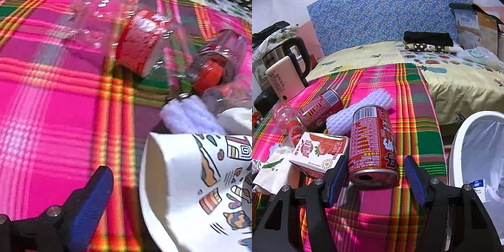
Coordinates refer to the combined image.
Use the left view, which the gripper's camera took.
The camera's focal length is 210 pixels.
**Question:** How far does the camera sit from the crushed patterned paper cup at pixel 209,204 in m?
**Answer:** 0.098

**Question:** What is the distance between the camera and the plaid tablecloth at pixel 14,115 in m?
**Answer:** 0.144

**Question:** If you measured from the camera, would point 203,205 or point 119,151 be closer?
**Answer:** point 203,205

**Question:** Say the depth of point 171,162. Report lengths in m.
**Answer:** 0.089

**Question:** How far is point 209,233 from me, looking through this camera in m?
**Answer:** 0.088

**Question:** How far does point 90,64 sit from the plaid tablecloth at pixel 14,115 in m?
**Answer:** 0.087

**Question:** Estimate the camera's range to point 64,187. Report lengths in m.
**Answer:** 0.124

